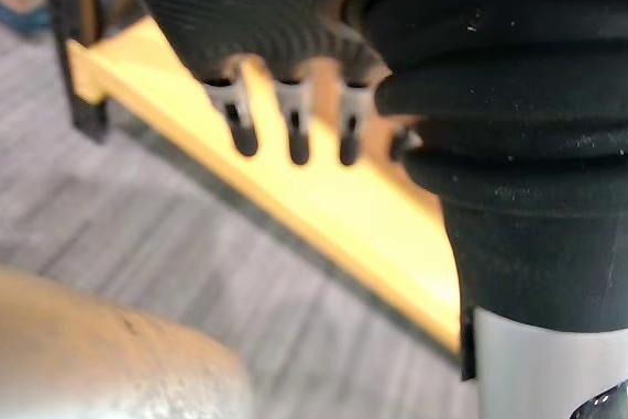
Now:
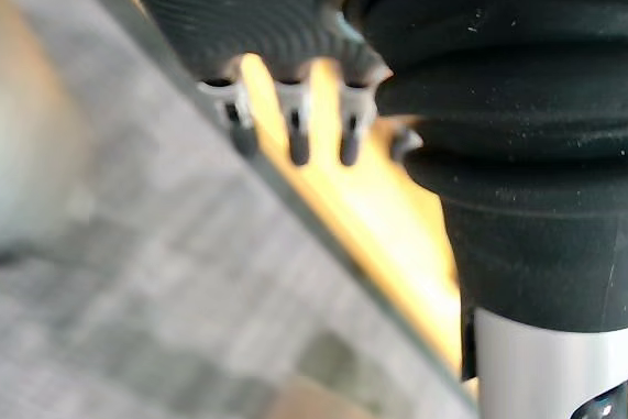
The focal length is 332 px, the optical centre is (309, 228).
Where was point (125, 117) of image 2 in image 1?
[230, 264]
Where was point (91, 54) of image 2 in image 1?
[196, 220]
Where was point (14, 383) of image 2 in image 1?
out of view
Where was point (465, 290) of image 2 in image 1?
on the gripper
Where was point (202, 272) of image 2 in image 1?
[322, 397]
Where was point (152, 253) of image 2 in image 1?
[273, 389]
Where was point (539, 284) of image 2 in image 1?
on the gripper
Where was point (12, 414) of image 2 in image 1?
out of view
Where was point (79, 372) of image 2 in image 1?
out of view
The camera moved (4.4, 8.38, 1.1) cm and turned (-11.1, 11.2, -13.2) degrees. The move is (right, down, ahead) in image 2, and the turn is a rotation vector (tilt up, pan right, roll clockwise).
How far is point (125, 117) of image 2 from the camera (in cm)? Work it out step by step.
In image 1: (230, 264)
Lens distortion: small
With the camera's turn undone = (230, 264) rotated by (11.1, -11.2, 13.2) degrees = (158, 172)
Disparity in y = 172 − 117 = 55 px
Pixels from centre = 172 − 228 = -56 px
Depth = (focal length × move down − pixels from centre × move ahead) / disparity = (332 × 8.38 − (-56) × 1.1) / 55 = (2782.16 − (-61.6)) / 55 = 2843.76 / 55 = 51.7 cm
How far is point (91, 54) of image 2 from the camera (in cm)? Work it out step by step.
In image 1: (196, 220)
Lens distortion: small
With the camera's turn undone = (196, 220) rotated by (11.1, -11.2, 13.2) degrees = (126, 114)
Disparity in y = 114 − 54 = 60 px
Pixels from centre = 114 − 228 = -114 px
Depth = (focal length × move down − pixels from centre × move ahead) / disparity = (332 × 8.38 − (-114) × 1.1) / 60 = (2782.16 − (-125.4)) / 60 = 2907.56 / 60 = 48.5 cm
